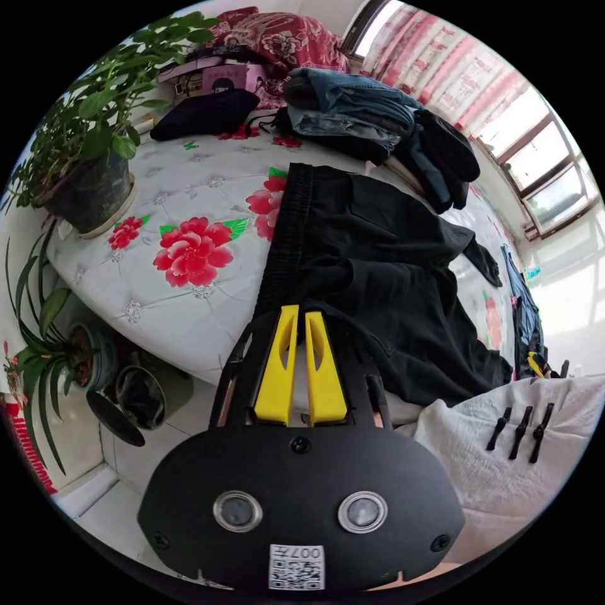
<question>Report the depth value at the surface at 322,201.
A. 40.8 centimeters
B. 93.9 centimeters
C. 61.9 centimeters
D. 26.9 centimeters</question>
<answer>D</answer>
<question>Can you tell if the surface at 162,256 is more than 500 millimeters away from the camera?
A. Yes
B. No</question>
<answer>B</answer>
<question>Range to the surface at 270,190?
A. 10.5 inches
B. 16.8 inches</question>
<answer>A</answer>
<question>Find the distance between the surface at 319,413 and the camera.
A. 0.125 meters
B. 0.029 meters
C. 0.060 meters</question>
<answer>C</answer>
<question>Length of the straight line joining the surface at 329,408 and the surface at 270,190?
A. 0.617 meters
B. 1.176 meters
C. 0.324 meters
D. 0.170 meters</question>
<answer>C</answer>
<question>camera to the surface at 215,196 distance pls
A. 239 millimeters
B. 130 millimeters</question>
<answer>A</answer>
